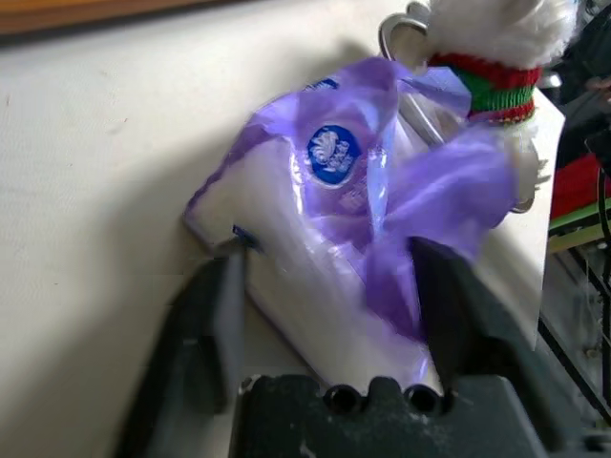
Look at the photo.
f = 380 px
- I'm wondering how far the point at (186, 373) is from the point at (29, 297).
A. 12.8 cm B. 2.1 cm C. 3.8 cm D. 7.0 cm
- D.
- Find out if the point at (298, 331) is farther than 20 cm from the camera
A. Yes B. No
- B.
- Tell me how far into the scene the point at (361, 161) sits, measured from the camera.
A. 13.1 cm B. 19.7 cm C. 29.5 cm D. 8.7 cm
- A.
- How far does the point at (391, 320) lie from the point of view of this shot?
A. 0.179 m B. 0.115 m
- B.
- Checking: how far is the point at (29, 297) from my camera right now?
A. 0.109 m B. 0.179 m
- A.
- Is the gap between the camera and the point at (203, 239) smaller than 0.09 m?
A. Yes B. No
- B.
